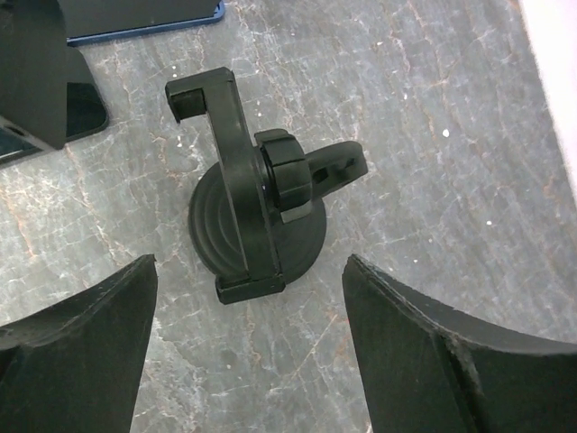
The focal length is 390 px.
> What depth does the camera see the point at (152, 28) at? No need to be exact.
Somewhere near 31 cm.
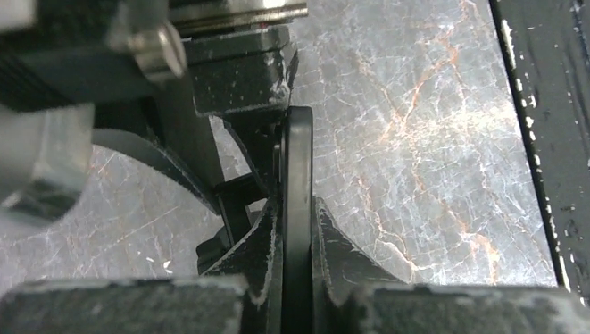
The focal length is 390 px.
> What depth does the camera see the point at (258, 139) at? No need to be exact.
Somewhere near 13 cm.
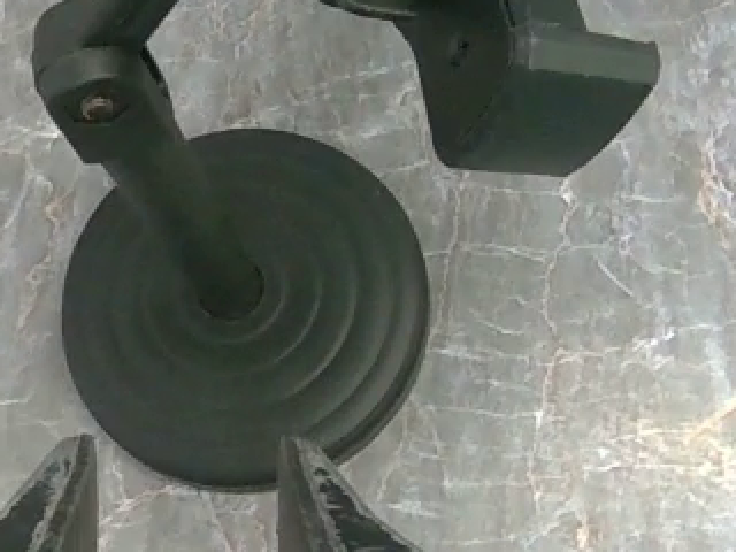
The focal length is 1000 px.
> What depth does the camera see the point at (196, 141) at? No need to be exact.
Somewhere near 32 cm.
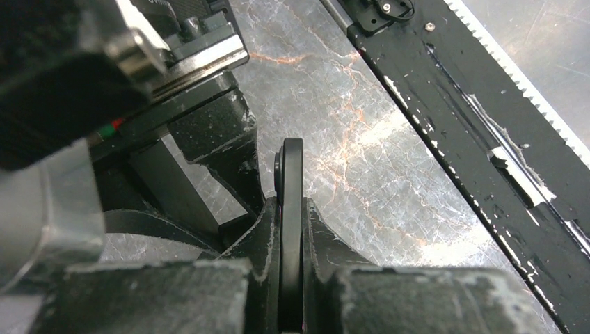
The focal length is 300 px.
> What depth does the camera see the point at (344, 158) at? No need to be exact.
Somewhere near 33 cm.
